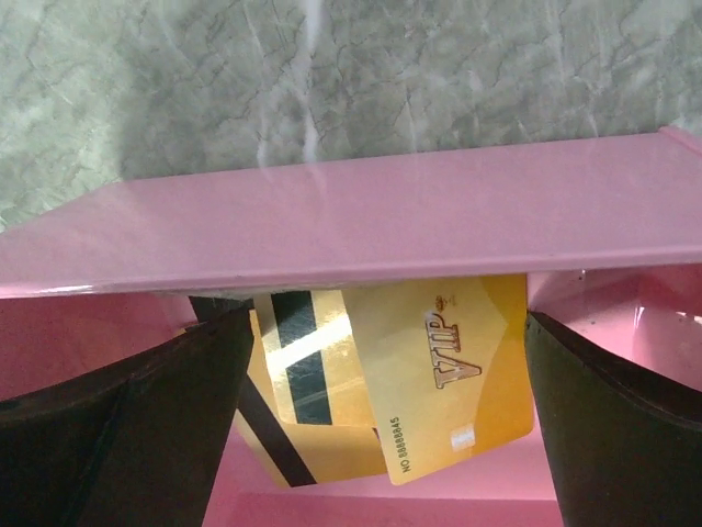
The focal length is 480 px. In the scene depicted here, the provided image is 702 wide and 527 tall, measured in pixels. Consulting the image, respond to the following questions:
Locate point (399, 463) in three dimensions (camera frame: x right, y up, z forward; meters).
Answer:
(0.017, -0.067, 0.158)

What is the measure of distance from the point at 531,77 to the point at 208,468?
0.420 feet

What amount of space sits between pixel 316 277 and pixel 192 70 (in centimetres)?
9.2

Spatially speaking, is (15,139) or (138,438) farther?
(15,139)

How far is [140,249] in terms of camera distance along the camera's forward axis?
0.325ft

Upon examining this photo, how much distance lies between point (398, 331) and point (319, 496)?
4.14 inches

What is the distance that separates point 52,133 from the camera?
0.520ft

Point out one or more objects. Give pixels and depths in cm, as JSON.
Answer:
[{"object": "pink plastic tray", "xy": [423, 220], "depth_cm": 9.0}]

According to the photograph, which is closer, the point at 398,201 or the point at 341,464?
the point at 398,201

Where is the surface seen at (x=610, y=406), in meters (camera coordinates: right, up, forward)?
(0.047, -0.026, 0.082)

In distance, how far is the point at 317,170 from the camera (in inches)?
5.25

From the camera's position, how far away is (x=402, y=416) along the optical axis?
0.495 ft

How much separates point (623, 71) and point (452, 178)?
0.053 m

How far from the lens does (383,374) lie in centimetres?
14.5

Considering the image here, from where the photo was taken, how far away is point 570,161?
10.7 cm

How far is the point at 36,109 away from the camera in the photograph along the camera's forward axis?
15.6cm

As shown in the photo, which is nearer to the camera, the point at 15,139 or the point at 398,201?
the point at 398,201

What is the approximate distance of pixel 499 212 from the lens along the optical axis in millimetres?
87
